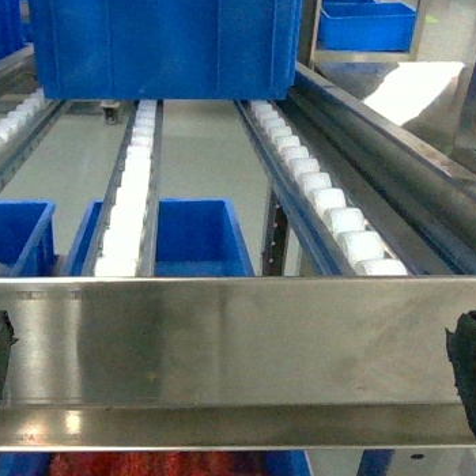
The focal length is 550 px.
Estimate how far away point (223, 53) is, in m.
0.66
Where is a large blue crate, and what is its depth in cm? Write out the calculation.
Pixel: (133, 26)
Endpoints: (33, 27), (297, 27)
Span in the image = 297 - 33 = 264 px
Physical span ≈ 31.4 cm
Distance from the camera = focal length × physical span / span in the image = 550 × 31.4 / 264 = 65.4 cm
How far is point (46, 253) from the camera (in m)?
1.26
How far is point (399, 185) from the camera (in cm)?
44.0
